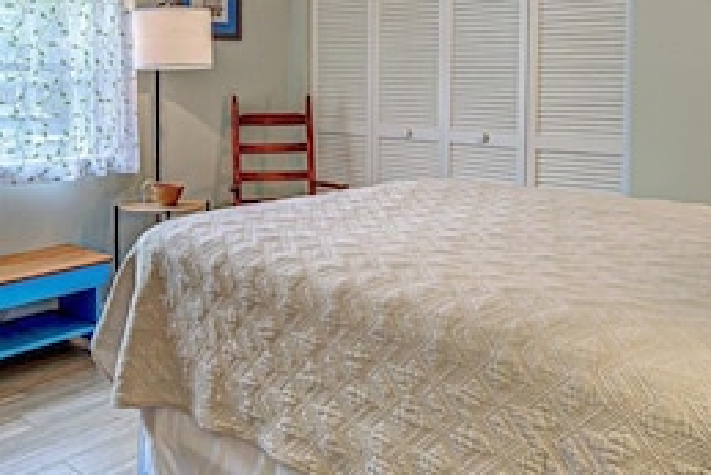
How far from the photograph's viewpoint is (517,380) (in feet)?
4.56

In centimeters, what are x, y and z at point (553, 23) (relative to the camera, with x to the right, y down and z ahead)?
(91, -102, 359)

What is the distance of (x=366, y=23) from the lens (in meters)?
4.22

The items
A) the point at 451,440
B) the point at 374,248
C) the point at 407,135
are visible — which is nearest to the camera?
the point at 451,440

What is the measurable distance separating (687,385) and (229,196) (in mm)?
3289

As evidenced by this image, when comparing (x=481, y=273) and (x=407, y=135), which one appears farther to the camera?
(x=407, y=135)

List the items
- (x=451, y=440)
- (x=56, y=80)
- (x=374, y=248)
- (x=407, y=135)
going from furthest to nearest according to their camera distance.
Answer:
(x=407, y=135) → (x=56, y=80) → (x=374, y=248) → (x=451, y=440)

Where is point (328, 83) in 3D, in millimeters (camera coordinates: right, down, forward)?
(-175, -927, 4445)

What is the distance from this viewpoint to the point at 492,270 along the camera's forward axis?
1.74m

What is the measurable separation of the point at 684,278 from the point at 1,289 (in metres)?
2.40

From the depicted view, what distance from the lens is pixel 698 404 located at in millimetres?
1209

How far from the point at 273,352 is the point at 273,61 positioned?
2.98 metres

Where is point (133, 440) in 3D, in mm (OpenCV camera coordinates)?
(-770, 675, 2653)

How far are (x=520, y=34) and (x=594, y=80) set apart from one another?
1.38 ft

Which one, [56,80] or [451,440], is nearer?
[451,440]

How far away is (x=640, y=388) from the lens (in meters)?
1.26

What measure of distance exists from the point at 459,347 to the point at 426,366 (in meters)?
0.08

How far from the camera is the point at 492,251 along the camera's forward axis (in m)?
1.92

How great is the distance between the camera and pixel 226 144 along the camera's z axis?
13.8 feet

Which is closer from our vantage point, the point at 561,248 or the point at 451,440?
the point at 451,440

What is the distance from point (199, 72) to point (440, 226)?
2.26 meters

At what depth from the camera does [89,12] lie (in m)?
3.29

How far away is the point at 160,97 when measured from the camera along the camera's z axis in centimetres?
380
